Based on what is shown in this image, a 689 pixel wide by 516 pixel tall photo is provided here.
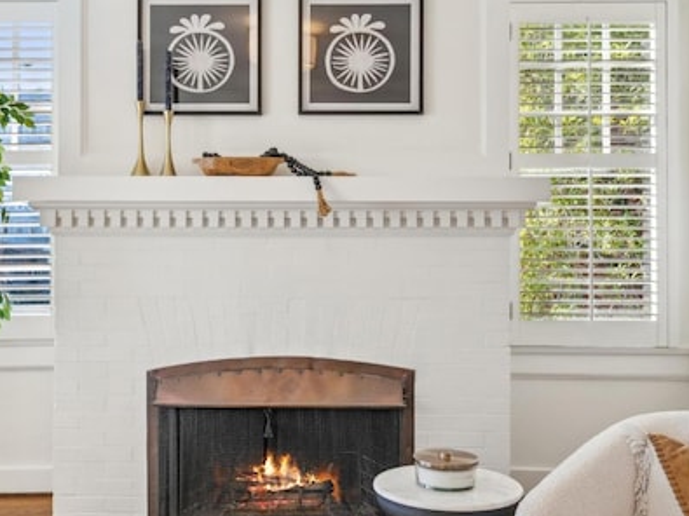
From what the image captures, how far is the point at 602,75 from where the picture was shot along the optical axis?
3.90 m

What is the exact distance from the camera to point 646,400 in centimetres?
389

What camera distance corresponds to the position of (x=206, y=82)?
3.23m

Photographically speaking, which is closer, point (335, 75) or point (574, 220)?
point (335, 75)

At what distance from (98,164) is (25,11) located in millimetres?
1162

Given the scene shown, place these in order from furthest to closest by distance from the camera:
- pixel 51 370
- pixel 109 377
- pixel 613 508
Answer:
pixel 51 370
pixel 109 377
pixel 613 508

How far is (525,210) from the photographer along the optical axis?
3.21 meters

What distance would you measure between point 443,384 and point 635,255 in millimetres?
1328

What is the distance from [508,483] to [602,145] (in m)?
2.23

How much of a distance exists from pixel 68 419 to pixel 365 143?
5.60 ft

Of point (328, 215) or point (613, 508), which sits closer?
point (613, 508)

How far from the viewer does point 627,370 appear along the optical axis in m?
3.88

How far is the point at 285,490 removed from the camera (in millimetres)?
3190

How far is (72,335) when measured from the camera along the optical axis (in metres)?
3.11

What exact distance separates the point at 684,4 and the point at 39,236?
338 cm

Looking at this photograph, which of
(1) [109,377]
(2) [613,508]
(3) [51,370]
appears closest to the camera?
(2) [613,508]

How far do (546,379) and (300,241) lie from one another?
5.01 feet

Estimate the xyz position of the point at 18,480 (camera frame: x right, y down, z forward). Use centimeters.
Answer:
(-164, 112, 371)

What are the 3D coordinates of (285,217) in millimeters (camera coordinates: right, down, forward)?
(-246, -168, 3137)

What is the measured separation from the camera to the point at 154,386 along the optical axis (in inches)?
123

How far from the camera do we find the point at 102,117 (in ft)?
10.5

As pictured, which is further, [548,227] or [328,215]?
[548,227]

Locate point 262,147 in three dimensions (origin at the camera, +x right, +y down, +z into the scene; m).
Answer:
(-0.35, -0.47, 3.26)
